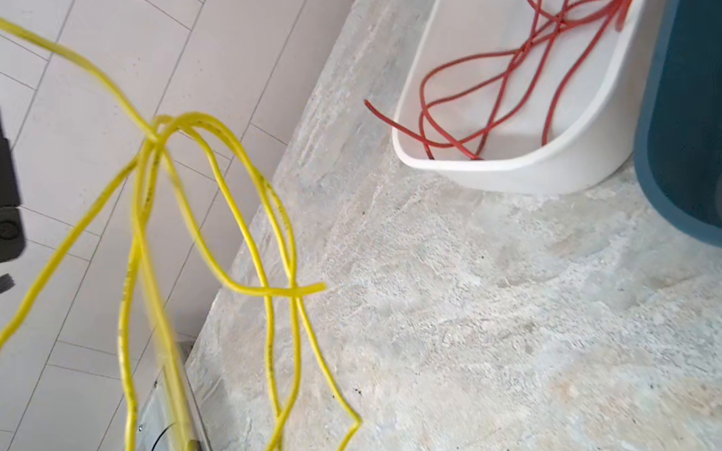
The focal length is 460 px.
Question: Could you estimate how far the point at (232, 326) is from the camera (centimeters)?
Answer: roughly 58.6 cm

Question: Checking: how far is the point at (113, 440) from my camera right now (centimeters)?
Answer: roughly 71.3 cm

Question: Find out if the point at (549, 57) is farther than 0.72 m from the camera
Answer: nope

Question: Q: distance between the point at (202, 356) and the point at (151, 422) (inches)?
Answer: roughly 5.8 in

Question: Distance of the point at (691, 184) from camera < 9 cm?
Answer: nope

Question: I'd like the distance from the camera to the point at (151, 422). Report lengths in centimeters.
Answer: roughly 66.4 cm

